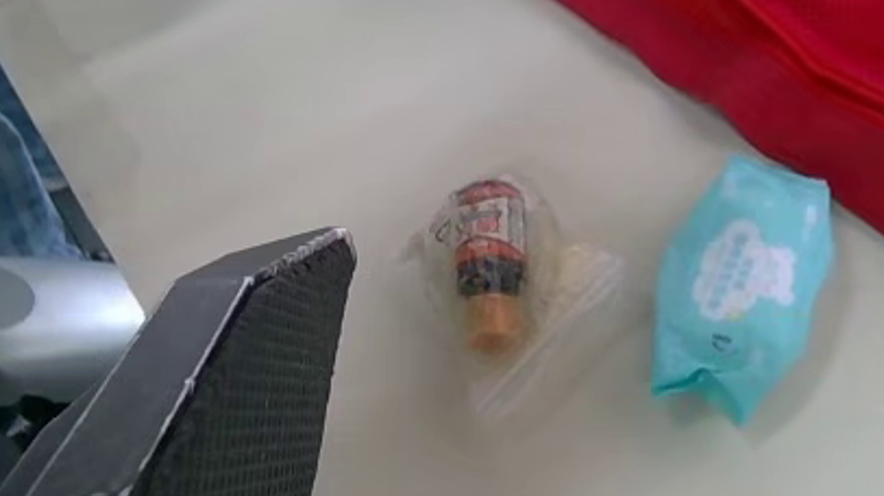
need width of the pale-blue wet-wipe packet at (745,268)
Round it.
Something like 2 inches.
